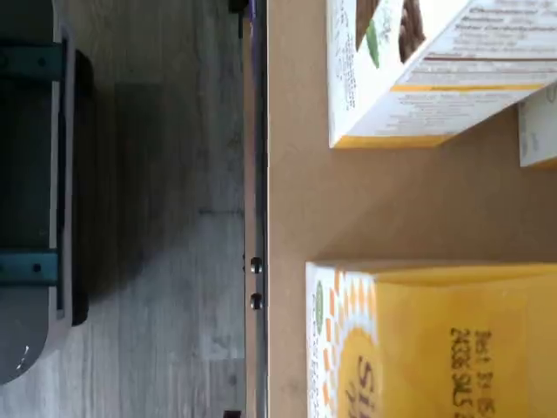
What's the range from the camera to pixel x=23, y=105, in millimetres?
625 millimetres
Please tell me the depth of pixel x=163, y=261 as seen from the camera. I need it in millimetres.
952 millimetres
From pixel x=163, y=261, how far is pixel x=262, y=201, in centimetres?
71.7 centimetres
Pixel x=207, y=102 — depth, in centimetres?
98.1 centimetres
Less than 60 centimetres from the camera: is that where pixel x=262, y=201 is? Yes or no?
Yes
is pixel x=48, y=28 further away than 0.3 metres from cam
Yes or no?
Yes
